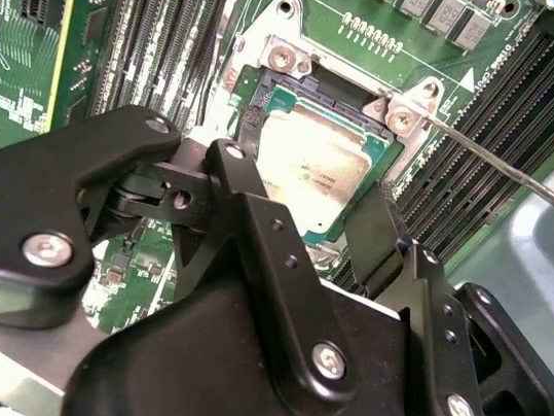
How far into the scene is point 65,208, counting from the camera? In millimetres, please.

approximately 71 mm

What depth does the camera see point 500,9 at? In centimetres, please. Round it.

approximately 12 cm

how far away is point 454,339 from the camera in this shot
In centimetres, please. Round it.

approximately 9 cm

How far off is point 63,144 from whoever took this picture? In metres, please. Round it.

approximately 0.08 m

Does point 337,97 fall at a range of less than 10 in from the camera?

yes

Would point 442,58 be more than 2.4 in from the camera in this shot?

yes

